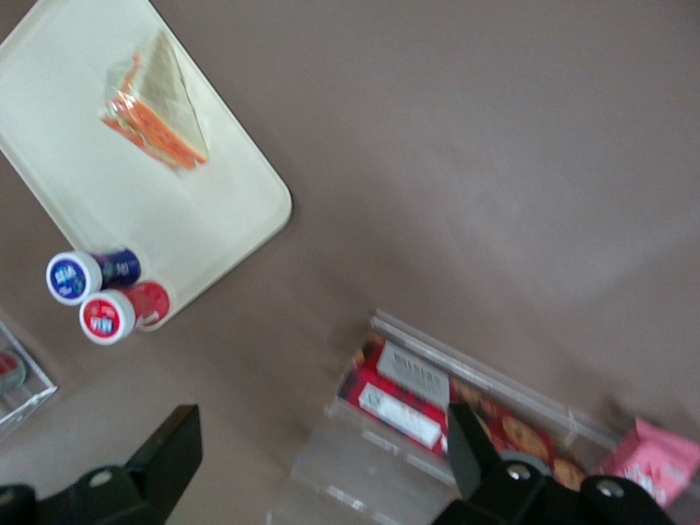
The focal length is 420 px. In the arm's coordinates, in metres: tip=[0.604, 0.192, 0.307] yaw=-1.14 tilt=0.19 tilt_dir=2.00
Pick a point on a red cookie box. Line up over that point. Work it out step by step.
Red cookie box: pixel (410, 399)
Going straight down, the gripper lands at: (402, 274)
Offset right in the picture ≈ 0.016 m
Offset up in the picture ≈ -0.091 m
Picture right, in the arm's axes = (cos(yaw), sin(yaw)) = (cos(-1.14), sin(-1.14)) = (0.418, -0.909)
Picture up, in the arm's axes = (-sin(yaw), cos(yaw)) = (0.909, 0.418)
Move = offset right × picture right + offset up × picture up = 0.016 × (0.418, -0.909) + (-0.091) × (0.909, 0.418) = (-0.076, -0.053) m
Target = tip + move = (0.604, 0.192) + (-0.076, -0.053) = (0.528, 0.139) m
Length of the move = √((-0.076)² + (-0.053)²) = 0.093 m
Lined up before the move (within 0.02 m)? 0.093 ≥ 0.02, so no
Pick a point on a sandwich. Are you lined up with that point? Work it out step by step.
Sandwich: pixel (156, 104)
Going straight down, the gripper lands at: (402, 274)
Offset right in the picture ≈ -0.229 m
Offset up in the picture ≈ 0.177 m
Picture right, in the arm's axes = (cos(yaw), sin(yaw)) = (cos(-1.14), sin(-1.14)) = (0.418, -0.909)
Picture up, in the arm's axes = (-sin(yaw), cos(yaw)) = (0.909, 0.418)
Move = offset right × picture right + offset up × picture up = -0.229 × (0.418, -0.909) + 0.177 × (0.909, 0.418) = (0.065, 0.282) m
Target = tip + move = (0.604, 0.192) + (0.065, 0.282) = (0.669, 0.474) m
Length of the move = √(0.065² + 0.282²) = 0.289 m
Lined up (within 0.02 m)? 0.289 ≥ 0.02, so no
